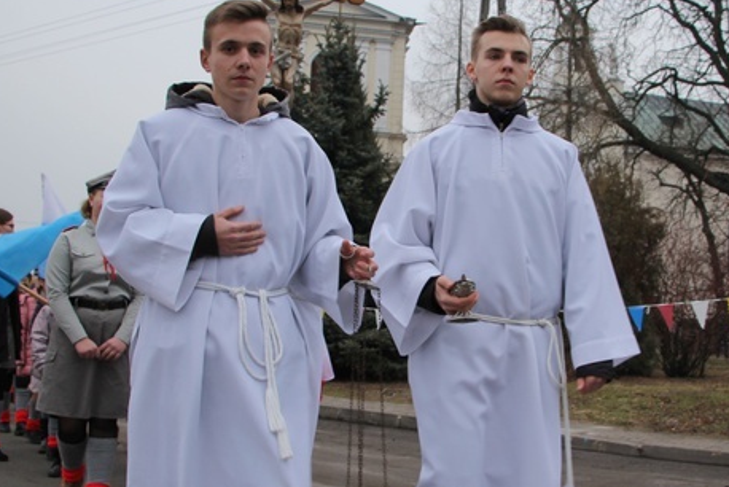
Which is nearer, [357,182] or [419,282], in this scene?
[419,282]

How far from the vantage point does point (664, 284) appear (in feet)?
73.7

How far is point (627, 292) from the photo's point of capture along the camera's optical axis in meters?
22.0

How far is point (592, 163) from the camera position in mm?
28002

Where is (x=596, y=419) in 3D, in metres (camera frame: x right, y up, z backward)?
(2.88, -2.19, -13.25)

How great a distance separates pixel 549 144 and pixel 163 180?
56.9 inches

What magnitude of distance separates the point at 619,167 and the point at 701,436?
14.2 meters

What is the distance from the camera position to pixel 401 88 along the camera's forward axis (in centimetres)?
5352

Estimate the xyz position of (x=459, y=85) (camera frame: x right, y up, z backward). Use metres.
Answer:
(2.92, 4.87, -33.18)

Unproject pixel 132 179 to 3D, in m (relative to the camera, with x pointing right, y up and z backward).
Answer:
(-0.79, 0.22, -3.76)

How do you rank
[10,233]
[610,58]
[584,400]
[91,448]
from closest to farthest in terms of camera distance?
[91,448]
[10,233]
[584,400]
[610,58]

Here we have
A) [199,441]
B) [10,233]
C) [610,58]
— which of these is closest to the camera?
[199,441]

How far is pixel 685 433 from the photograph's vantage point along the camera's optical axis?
11.9 meters

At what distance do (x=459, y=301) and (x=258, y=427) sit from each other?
787 mm

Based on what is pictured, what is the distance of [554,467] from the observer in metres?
3.78

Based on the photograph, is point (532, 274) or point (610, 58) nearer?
point (532, 274)

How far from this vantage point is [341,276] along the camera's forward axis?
3.95m

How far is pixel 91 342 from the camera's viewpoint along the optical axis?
21.9 feet

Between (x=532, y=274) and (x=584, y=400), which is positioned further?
(x=584, y=400)

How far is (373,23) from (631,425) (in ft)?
134

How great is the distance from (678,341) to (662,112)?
15.4 metres

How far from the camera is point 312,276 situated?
393cm

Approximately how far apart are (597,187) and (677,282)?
2649mm
